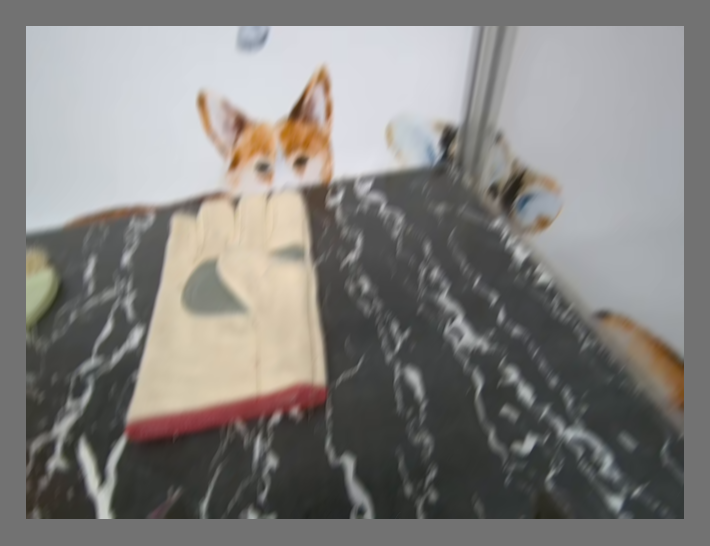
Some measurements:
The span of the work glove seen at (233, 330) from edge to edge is 5.2 in.
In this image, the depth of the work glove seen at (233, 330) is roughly 10.7 in.
